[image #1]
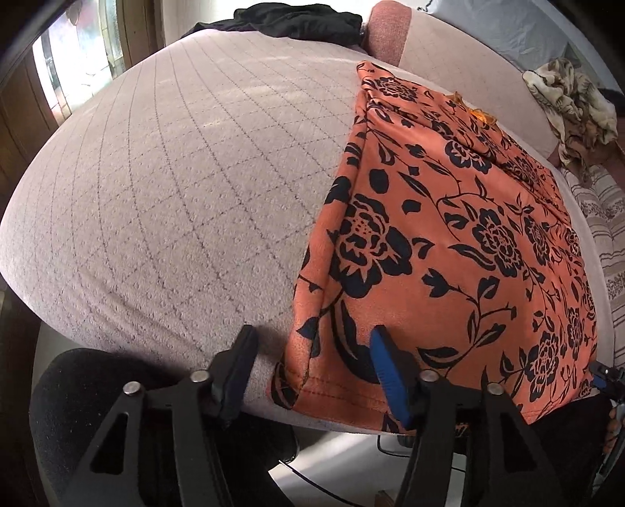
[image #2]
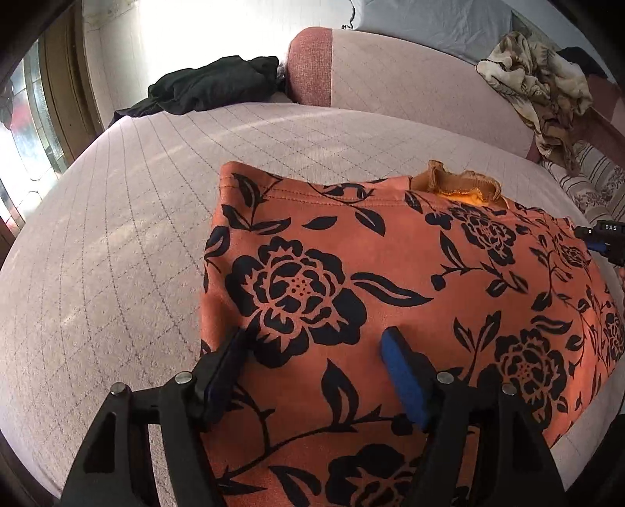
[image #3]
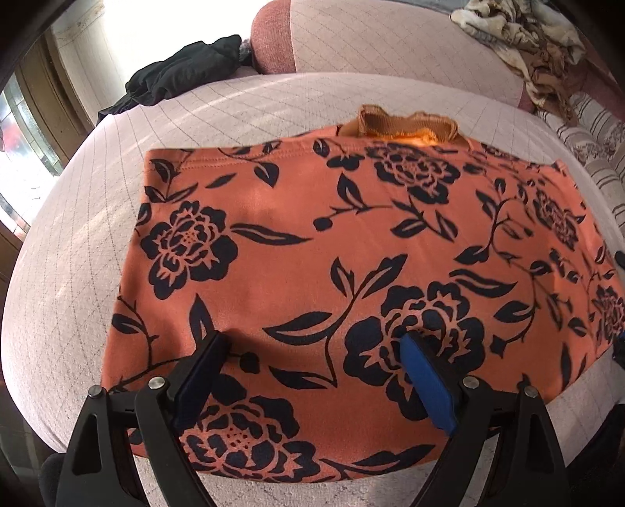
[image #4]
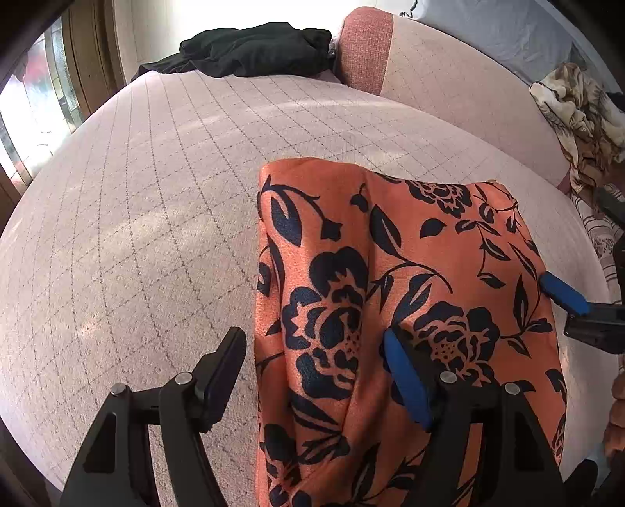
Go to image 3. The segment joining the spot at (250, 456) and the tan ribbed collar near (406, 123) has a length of 29.6 cm.
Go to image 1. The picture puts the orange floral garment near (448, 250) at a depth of 15.0 cm.
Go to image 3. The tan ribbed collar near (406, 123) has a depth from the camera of 20.5 cm.
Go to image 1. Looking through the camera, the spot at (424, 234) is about 15.2 cm away.
